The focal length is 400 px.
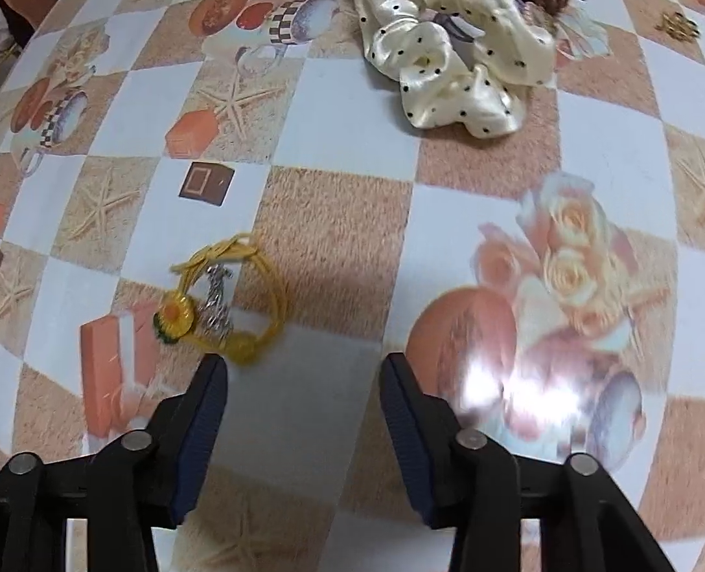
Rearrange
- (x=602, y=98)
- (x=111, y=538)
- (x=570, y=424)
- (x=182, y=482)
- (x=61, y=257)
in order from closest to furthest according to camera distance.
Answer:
(x=111, y=538) → (x=182, y=482) → (x=570, y=424) → (x=602, y=98) → (x=61, y=257)

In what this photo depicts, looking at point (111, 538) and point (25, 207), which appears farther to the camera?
point (25, 207)

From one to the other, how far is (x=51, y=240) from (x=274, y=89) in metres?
0.157

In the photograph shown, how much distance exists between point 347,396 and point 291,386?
22 mm

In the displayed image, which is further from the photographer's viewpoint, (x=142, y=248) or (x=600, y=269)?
(x=142, y=248)

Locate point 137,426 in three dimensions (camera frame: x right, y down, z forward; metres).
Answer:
(-0.096, 0.066, 0.155)

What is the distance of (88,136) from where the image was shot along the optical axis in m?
0.196

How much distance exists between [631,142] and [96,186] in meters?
0.285

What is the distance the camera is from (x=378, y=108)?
0.170 m

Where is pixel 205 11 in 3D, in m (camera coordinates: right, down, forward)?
(-0.093, -0.183, 0.205)

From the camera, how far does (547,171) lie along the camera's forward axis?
0.153 meters

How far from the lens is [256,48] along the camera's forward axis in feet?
0.622

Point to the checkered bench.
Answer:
(345, 211)

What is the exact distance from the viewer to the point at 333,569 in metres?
0.132

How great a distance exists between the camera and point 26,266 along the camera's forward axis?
18.4cm

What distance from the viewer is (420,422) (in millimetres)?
88

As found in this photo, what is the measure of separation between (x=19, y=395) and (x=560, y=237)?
0.961ft

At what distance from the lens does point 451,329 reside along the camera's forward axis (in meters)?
0.146
